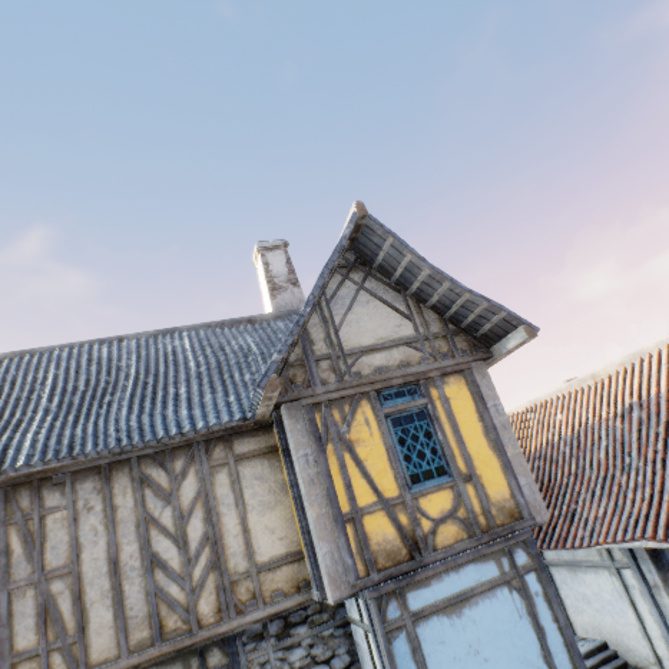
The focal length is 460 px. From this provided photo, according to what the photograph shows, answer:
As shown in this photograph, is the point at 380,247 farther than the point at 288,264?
No

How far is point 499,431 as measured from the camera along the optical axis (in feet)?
27.5

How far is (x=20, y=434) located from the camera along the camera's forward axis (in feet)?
24.1

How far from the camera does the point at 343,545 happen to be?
22.6ft

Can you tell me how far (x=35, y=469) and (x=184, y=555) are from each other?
2.57m

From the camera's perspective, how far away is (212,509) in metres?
7.50

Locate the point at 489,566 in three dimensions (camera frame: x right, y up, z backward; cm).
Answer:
(245, -368, -724)

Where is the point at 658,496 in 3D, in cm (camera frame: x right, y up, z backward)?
(527, -264, -743)

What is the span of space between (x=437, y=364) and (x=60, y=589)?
6.91m

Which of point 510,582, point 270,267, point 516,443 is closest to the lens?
point 510,582

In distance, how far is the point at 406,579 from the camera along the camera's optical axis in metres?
6.83

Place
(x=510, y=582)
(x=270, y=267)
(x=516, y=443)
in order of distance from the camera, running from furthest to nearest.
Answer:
1. (x=270, y=267)
2. (x=516, y=443)
3. (x=510, y=582)

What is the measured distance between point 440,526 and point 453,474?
878mm

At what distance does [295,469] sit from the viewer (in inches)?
296

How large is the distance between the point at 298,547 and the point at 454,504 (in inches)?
106

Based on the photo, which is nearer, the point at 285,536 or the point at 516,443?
the point at 285,536

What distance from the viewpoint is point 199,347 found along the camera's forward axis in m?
10.1

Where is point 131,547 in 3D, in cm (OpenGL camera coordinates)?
(-312, -328, -704)

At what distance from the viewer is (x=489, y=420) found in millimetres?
8371

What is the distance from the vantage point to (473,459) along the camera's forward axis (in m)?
8.03

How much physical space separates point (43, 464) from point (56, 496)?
615mm

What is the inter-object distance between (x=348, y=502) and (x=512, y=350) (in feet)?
13.5

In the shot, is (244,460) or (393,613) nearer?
(393,613)
